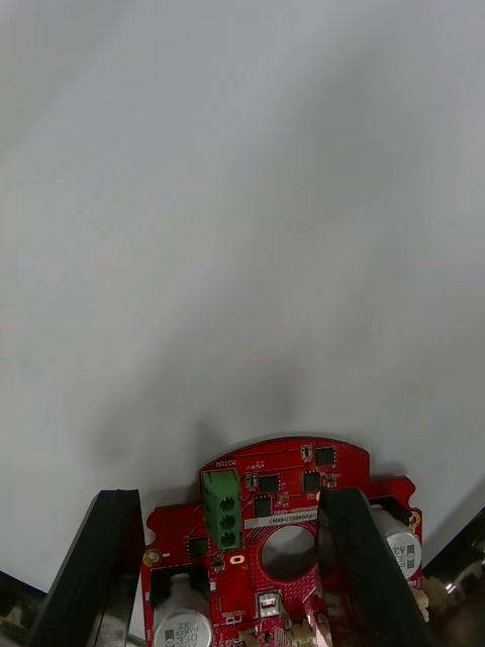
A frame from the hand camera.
Please report the distance between the lens and the board seen at (273,485).
~4.7 inches

quick q: the spot at pixel (184,537) under 6 inches from the cam? Answer yes or no.
Yes

Tell me if the spot at pixel (142,628) is beyond 7 inches from the camera. Answer yes or no.
No

Report the depth value at the spot at pixel (47,365).
~4.2 inches

Please tell me the depth of the spot at pixel (182,270) as seen from the camera.
~4.2 inches

Looking at this photo, what's the depth of the spot at pixel (350,316)?
~4.6 inches

I need to know if the spot at pixel (72,90) is closer than 6.5 inches to the camera. Answer yes or no.
Yes

what is distance between the board seen at (273,485) and the spot at pixel (184,537)
~1.2 inches

